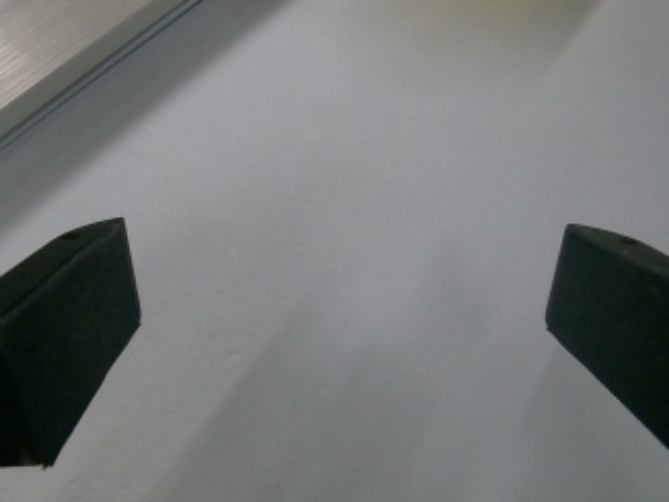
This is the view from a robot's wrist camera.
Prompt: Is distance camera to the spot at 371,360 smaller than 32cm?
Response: yes

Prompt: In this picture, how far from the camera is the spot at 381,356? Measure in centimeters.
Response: About 13.4cm from the camera.

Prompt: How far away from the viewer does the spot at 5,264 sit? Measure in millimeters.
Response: 158mm from the camera.

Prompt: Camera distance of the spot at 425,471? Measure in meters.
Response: About 0.118m.

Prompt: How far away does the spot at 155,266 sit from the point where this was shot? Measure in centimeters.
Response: It's roughly 15.4cm from the lens.

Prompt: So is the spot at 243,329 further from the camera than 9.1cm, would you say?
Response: yes

